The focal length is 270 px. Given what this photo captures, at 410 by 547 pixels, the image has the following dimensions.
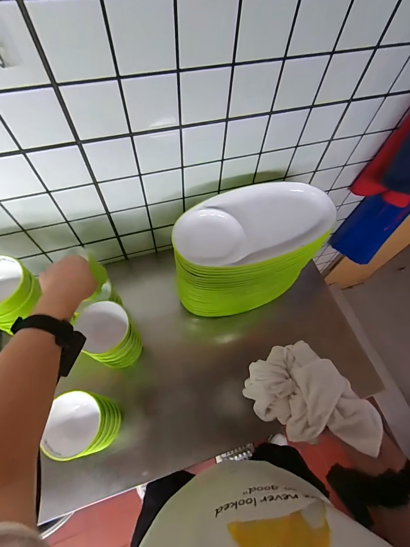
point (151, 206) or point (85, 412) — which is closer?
point (85, 412)

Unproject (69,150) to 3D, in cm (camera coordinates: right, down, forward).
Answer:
(-26.7, -24.3, 53.1)

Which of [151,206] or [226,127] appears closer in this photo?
[226,127]

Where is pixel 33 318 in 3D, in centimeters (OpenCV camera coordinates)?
(-24.9, 6.6, 39.3)

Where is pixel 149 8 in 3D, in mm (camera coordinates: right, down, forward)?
(-81, -386, 394)

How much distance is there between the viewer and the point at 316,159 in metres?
0.82

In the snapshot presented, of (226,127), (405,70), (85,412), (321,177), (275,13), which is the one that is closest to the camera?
(275,13)

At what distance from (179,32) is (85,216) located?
44.0cm

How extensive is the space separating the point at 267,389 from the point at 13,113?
2.020ft

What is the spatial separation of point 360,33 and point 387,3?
0.06 meters

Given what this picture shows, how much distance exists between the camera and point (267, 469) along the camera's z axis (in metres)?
0.57

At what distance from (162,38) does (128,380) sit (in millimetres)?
738

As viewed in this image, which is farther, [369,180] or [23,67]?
[369,180]

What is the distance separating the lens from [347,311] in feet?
6.18

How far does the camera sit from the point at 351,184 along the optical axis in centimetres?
102.5

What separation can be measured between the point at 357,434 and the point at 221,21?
66.0cm

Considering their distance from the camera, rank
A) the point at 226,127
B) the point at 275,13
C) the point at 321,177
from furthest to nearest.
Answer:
the point at 321,177 → the point at 226,127 → the point at 275,13

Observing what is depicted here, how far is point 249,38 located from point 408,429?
2007 mm

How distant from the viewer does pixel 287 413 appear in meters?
0.43

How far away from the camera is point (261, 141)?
0.67 metres

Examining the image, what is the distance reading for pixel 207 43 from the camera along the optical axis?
45.4 centimetres

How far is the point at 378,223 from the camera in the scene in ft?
3.67

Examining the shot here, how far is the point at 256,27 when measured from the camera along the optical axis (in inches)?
17.98
